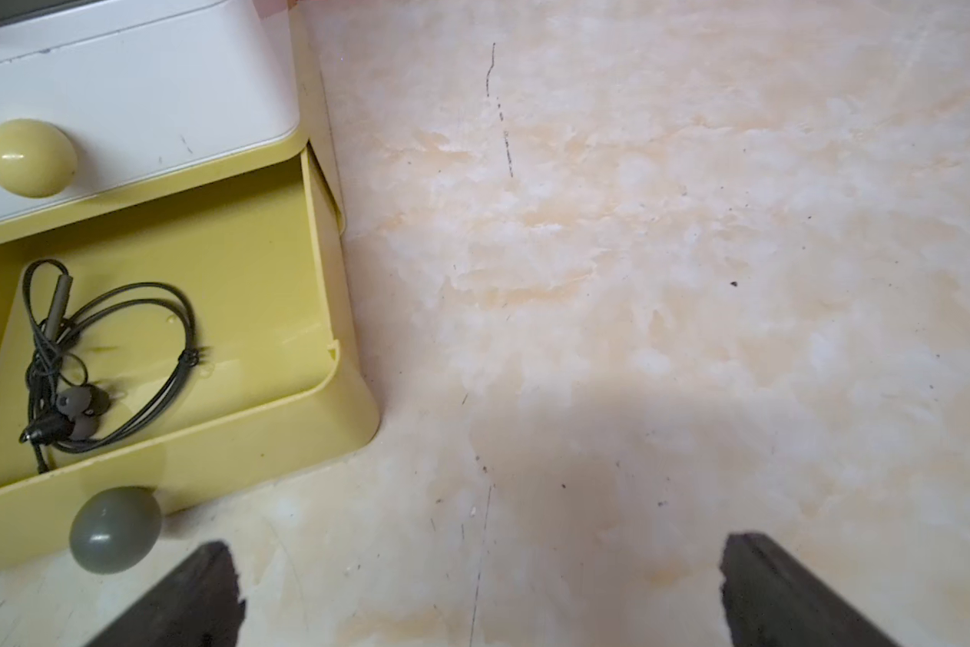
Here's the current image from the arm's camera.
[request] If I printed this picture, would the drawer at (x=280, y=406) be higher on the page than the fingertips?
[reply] Yes.
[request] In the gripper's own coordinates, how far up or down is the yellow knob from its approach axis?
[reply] Jog 4.1 cm up.
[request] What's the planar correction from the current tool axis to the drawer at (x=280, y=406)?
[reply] It's 7.3 cm left and 3.3 cm down.
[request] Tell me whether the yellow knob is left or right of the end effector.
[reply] Left for the yellow knob.
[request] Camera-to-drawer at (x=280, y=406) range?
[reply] I'd say 18.9 cm.
